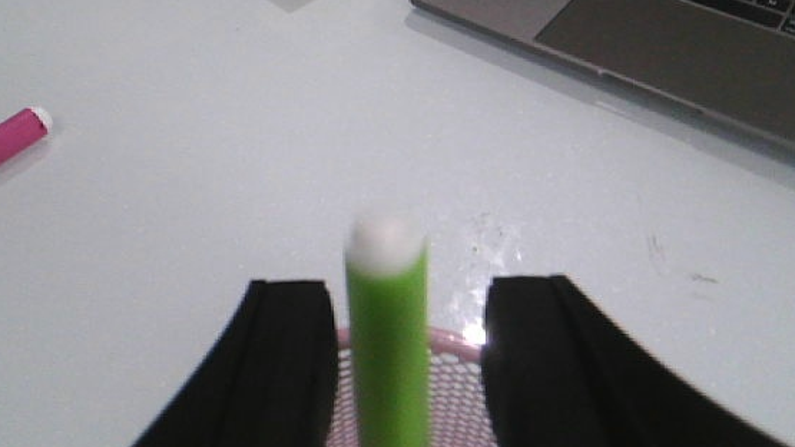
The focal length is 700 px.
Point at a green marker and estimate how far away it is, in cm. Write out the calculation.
Position in the image: (398, 440)
Edge pixels: (353, 358), (428, 356)
Size in the image = √((428 − 353)² + (358 − 356)²) = 75 px
Real size ≈ 1.2 cm
Distance from the camera = focal length × real size ÷ size in the image = 700 × 1.2 ÷ 75 = 11.2 cm
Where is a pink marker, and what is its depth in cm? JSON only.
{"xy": [26, 128], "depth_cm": 33.0}
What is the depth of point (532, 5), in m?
0.41
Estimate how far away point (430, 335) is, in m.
0.16
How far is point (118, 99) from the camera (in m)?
0.37
